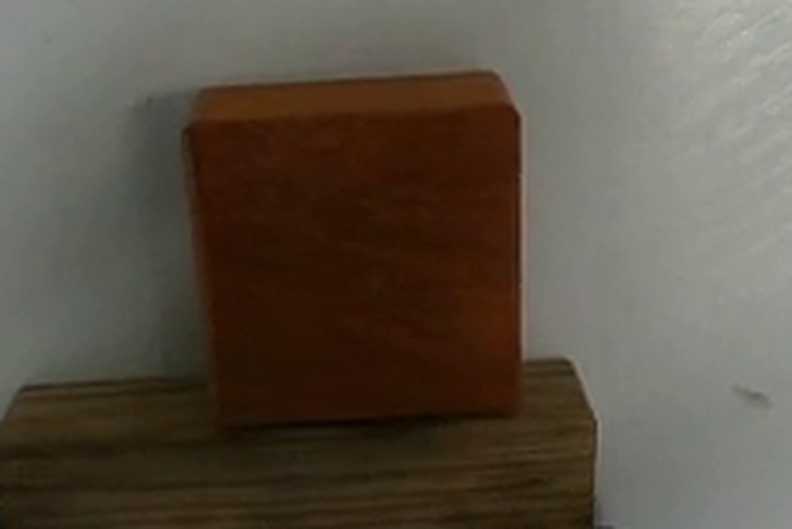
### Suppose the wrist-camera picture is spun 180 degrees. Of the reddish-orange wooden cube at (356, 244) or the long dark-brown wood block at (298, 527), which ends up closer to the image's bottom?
the reddish-orange wooden cube

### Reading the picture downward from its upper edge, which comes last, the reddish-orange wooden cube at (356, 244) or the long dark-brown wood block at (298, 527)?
the long dark-brown wood block

